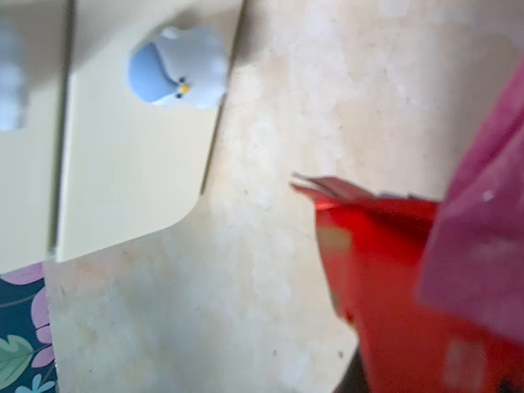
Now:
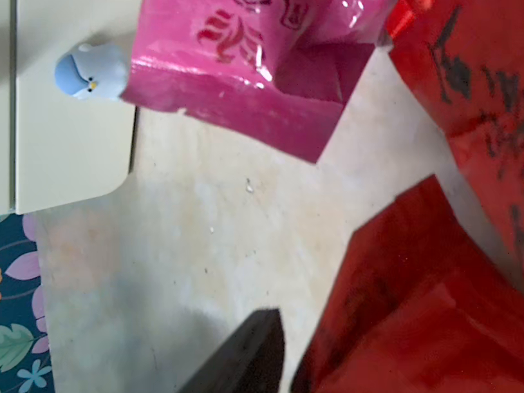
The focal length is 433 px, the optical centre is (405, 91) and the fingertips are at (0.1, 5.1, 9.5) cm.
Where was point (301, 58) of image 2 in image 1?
out of view
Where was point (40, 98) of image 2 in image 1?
[103, 104]
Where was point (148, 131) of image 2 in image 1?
[235, 144]
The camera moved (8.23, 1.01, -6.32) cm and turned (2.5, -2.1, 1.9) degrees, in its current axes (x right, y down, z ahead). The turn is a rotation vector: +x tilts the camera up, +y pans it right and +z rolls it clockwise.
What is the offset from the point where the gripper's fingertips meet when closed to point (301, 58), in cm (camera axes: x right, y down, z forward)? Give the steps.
In image 1: out of view, so can't triangulate
Estimated depth ≈ 10.6 cm
Right of the camera = (x − centre x) × depth ÷ focal length = (301 − 405) × 10.6 ÷ 433 = -2.5 cm
Down from the camera = (y − centre y) × depth ÷ focal length = (58 − 91) × 10.6 ÷ 433 = -0.8 cm
From the fingertips = (right, down, depth) − fingertips = (-2.5, -0.8, 10.6) − (0.1, 5.1, 9.5) = (-2.6, -5.9, 1.1) cm
If I closed now, would that point be between the fingertips? no
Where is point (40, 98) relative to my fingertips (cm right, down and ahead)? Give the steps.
In image 1: (103, 104)
Lens distortion: small
With the camera's turn undone = (103, 104) rotated by (-2.5, 2.1, -1.9) degrees = (126, 132)
Parallax in x = 126 − 40 = 86 px
Pixels from centre = 126 − 405 = -279 px
Depth = (focal length × move right − pixels from centre × move ahead) ÷ parallax = (433 × 8.23 − (-279) × (-6.32)) ÷ 86 = (3563.59 − 1763.28) ÷ 86 = 1800.31 ÷ 86 = 20.9 cm
Right of the camera = (x − centre x) × depth ÷ focal length = (40 − 405) × 20.9 ÷ 433 = -17.6 cm
Down from the camera = (y − centre y) × depth ÷ focal length = (98 − 91) × 20.9 ÷ 433 = 0.3 cm
From the fingertips = (right, down, depth) − fingertips = (-17.6, 0.3, 20.9) − (0.1, 5.1, 9.5) = (-17.7, -4.8, 11.4) cm
If I closed now, would that point be between the fingertips? no
